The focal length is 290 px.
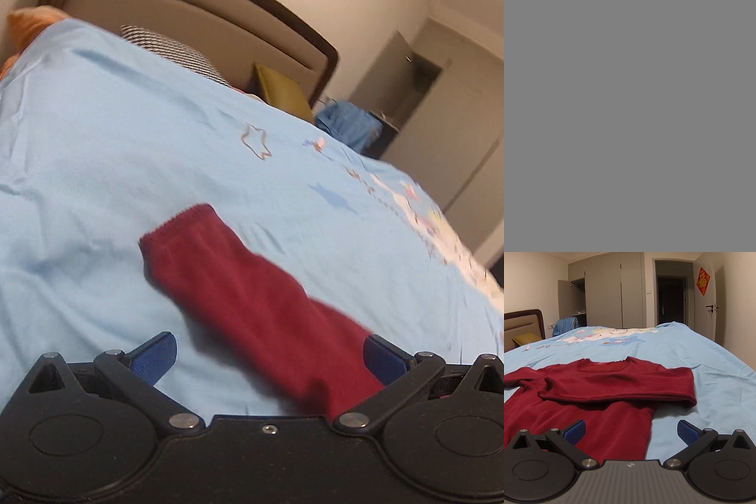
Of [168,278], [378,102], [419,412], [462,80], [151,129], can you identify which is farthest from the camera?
[378,102]

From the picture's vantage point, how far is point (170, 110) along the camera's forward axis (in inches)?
12.70

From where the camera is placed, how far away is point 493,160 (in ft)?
6.274

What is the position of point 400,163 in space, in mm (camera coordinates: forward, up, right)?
(2566, 921, 1485)

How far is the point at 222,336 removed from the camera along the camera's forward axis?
0.498 ft

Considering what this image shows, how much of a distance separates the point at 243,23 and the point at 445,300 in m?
1.491

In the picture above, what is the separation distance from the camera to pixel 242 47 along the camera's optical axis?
1251 millimetres

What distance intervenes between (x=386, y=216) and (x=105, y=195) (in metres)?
0.679

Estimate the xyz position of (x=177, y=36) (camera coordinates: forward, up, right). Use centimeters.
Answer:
(99.0, 95.6, -35.1)

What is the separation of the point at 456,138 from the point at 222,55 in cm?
230.5

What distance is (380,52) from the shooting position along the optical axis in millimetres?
2112

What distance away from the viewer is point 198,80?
49.4 centimetres

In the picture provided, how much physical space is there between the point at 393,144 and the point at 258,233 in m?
2.911

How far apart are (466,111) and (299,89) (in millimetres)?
1876

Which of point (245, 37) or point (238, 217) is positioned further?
point (245, 37)

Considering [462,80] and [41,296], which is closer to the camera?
[41,296]

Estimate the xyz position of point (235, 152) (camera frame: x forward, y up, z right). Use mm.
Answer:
(408, 146, -26)

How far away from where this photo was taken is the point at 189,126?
335 mm

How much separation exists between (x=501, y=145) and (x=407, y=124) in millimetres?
1021

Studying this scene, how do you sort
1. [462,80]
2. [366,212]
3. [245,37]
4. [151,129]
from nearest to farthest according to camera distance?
1. [151,129]
2. [366,212]
3. [245,37]
4. [462,80]

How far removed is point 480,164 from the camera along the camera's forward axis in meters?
2.014

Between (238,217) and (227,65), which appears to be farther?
(227,65)

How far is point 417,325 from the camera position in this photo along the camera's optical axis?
1.061ft
